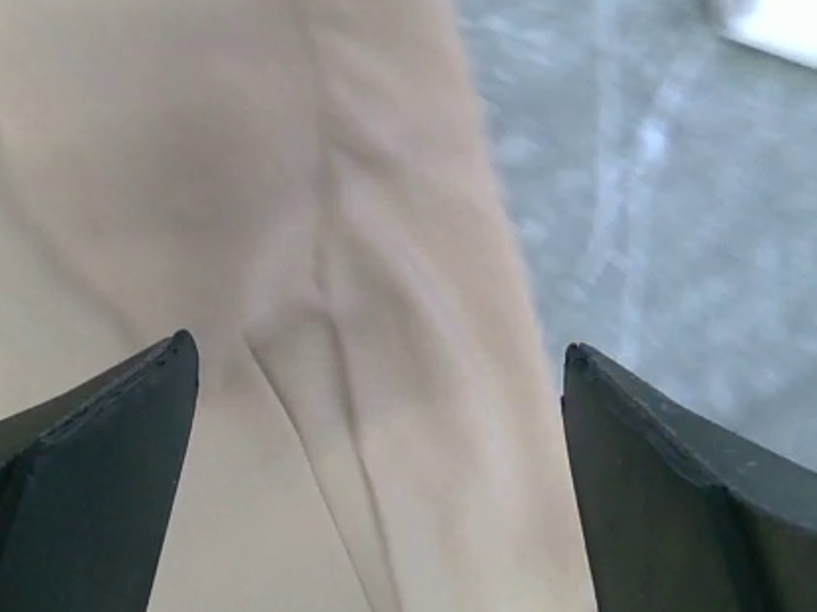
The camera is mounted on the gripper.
<question>Which direction and how far sideways to align the fingertips with the tan cloth at <121, 78>? In inches, please. Just the number. Count left as positive.</question>
<answer>3.2</answer>
<question>i need the depth for the tan cloth at <121, 78>
In inches, please. Just the number.</question>
<answer>9.1</answer>
